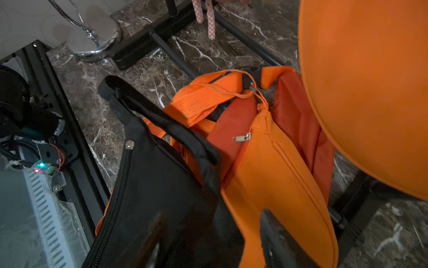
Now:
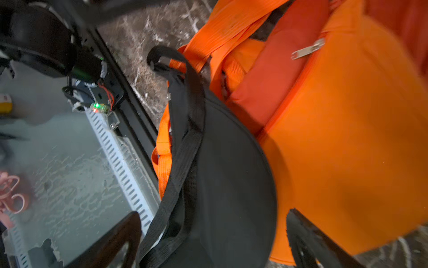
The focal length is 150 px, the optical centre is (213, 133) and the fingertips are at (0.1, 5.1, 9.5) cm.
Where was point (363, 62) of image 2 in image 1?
[275, 155]
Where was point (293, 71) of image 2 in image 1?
[234, 151]
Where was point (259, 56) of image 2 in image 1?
[210, 134]
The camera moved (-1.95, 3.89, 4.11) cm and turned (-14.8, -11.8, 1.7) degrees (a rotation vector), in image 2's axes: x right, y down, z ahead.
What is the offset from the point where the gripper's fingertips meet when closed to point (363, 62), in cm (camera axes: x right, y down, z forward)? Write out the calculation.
Same point in image 1: (275, 155)
Lens distortion: small, but non-square pixels can throw off triangulation
Depth ≈ 14.7 cm
Right of the camera ≈ 14.9 cm
Down from the camera ≈ -6.5 cm
Offset = (right, down, depth) - fingertips = (14.9, -6.5, 14.7) - (0.1, 5.1, 9.5) = (14.8, -11.6, 5.2) cm
Between the fingers? no
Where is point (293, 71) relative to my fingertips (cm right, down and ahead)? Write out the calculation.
Same point in image 1: (234, 151)
Lens distortion: small, but non-square pixels can throw off triangulation
Depth ≈ 19.3 cm
Right of the camera ≈ 10.3 cm
Down from the camera ≈ -7.4 cm
Offset = (right, down, depth) - fingertips = (10.3, -7.4, 19.3) - (0.1, 5.1, 9.5) = (10.2, -12.5, 9.8) cm
Between the fingers? no
